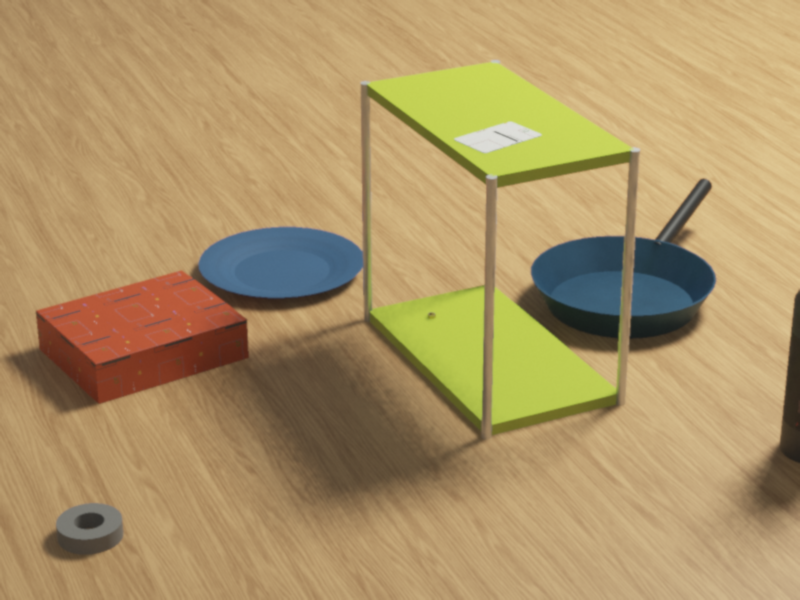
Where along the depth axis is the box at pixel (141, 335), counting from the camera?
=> 7.3 feet
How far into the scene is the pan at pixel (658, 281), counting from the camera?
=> 8.1 feet
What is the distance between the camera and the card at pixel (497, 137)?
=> 6.8 feet
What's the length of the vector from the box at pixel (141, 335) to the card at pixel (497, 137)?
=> 1.6 feet
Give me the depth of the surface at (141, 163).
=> 9.4 feet
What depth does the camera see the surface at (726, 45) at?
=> 11.0 feet
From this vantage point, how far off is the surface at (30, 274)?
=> 8.3 feet
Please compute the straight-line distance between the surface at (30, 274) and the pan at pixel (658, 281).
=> 2.8 feet
